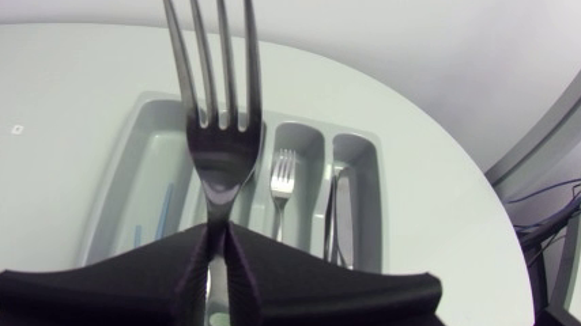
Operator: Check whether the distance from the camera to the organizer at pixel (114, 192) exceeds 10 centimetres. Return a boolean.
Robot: True
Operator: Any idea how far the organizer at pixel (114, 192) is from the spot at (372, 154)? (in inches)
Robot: About 11.1 inches apart.
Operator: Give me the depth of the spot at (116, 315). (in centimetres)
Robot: About 3.6 centimetres.
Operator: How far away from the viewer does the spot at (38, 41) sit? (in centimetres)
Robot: Approximately 39.2 centimetres.
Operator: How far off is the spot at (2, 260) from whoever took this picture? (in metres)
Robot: Close to 0.216 metres.
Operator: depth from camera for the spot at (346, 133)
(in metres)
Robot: 0.352 metres from the camera.
